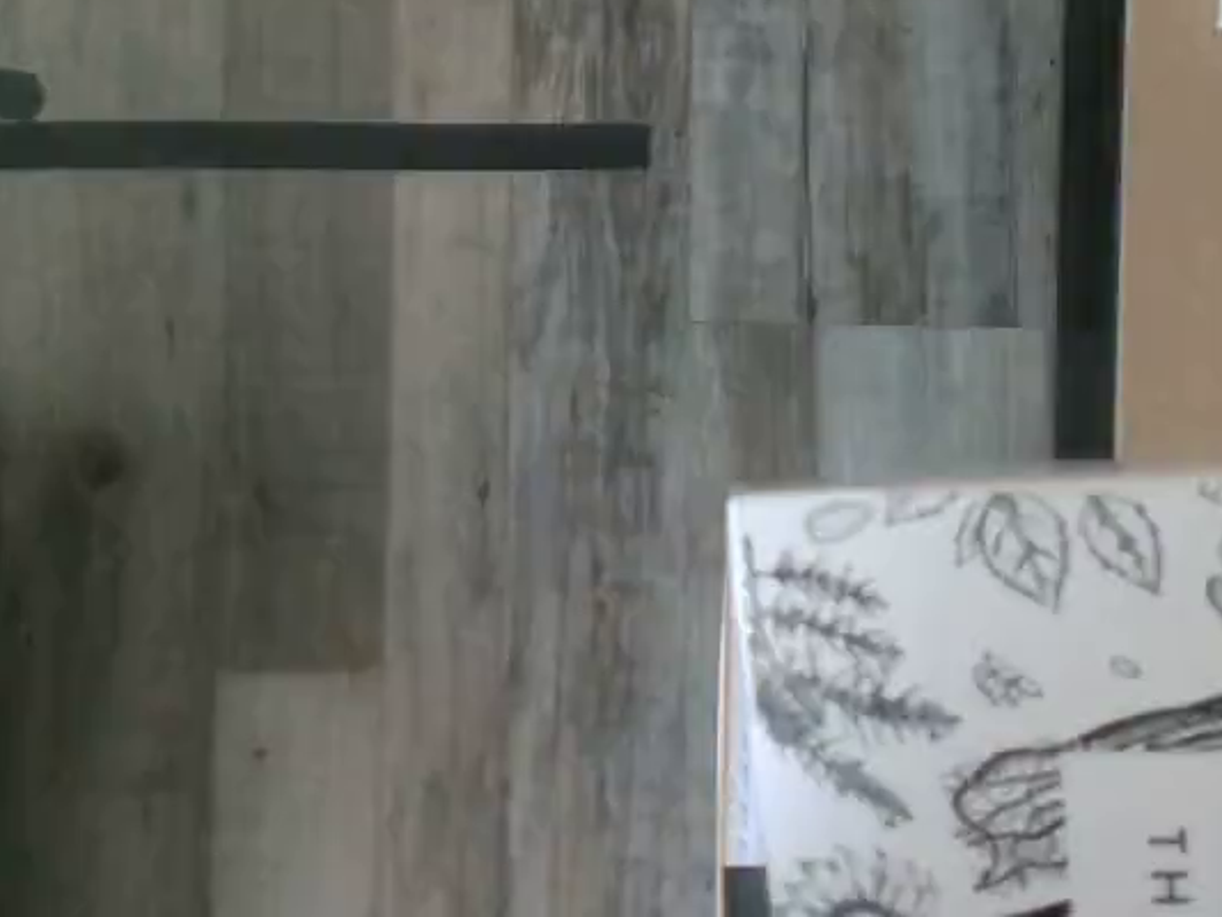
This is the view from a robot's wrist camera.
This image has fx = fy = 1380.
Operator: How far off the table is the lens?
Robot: approx. 48.5 centimetres
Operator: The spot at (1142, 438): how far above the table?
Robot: approx. 0.0 centimetres
